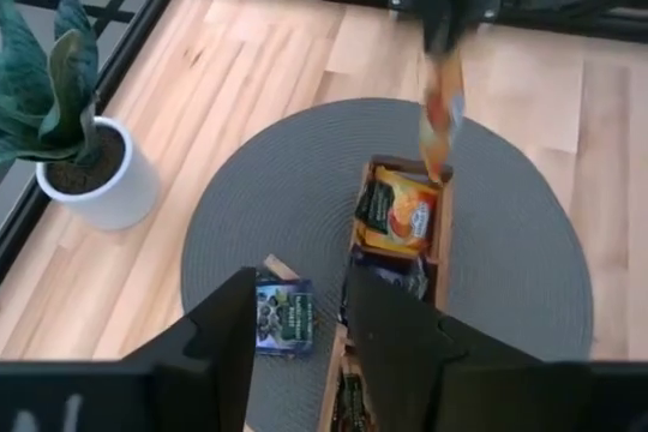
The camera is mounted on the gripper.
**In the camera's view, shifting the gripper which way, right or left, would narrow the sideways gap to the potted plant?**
left

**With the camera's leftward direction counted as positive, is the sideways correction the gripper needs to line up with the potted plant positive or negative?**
positive

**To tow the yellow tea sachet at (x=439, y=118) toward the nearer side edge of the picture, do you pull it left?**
no

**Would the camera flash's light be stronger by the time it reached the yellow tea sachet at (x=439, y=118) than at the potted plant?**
yes

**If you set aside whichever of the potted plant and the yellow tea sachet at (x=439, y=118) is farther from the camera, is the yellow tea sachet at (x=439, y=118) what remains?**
yes

